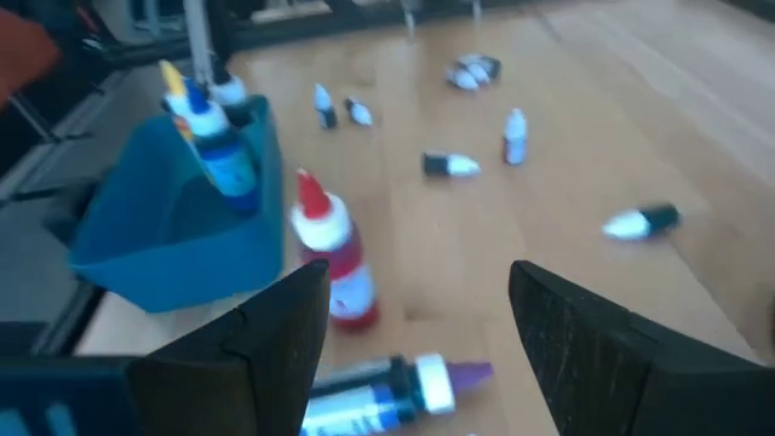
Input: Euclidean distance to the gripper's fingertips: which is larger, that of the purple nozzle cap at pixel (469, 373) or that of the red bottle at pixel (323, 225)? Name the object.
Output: the purple nozzle cap
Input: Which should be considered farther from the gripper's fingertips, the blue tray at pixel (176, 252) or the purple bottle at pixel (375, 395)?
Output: the blue tray
